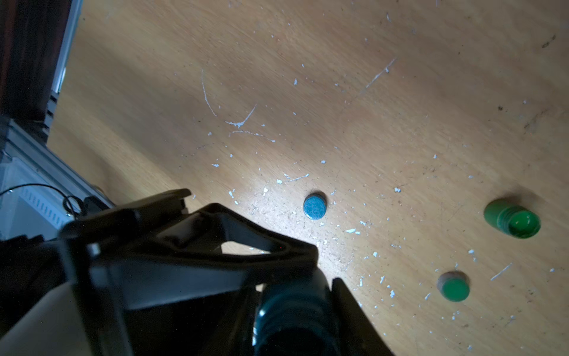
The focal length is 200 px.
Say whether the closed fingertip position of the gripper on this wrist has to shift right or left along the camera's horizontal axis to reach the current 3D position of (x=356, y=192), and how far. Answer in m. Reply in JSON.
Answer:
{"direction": "right", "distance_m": 0.094}

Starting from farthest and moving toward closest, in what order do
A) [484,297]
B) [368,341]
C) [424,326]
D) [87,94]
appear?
[87,94]
[424,326]
[484,297]
[368,341]

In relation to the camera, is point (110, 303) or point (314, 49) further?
point (314, 49)

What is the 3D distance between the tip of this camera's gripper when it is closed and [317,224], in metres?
0.20

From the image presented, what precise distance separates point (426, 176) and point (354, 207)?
9.5cm

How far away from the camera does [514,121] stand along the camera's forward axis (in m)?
0.23

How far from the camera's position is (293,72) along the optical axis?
0.873 feet

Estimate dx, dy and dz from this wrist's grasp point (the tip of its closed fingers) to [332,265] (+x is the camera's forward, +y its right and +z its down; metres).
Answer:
(0.204, 0.067, 0.075)

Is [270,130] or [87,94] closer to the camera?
[270,130]

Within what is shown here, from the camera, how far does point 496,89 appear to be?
0.22 meters

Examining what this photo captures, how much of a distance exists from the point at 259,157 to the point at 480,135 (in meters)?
0.28

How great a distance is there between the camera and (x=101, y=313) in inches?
3.29

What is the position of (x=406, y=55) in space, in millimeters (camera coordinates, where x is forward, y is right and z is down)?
(236, 141, -134)

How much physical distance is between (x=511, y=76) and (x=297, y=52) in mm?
243

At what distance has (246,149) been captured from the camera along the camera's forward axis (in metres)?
0.30

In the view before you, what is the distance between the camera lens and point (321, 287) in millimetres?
81

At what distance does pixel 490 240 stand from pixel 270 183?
292 millimetres

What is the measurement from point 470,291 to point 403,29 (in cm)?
32.3

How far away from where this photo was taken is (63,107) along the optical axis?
358mm

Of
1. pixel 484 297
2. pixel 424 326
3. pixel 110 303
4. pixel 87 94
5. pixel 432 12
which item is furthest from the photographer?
pixel 87 94

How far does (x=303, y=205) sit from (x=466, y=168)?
20.4 centimetres

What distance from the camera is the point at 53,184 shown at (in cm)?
38.8

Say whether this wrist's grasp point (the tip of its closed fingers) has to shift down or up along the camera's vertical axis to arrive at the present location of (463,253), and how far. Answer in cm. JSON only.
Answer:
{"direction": "down", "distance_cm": 4.3}

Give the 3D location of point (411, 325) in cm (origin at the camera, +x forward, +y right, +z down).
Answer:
(29.0, 18.0, 20.2)

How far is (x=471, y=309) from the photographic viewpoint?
26.9 cm

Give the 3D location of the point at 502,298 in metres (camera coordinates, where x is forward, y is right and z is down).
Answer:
(0.258, 0.279, 0.148)

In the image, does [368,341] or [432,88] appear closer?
[368,341]
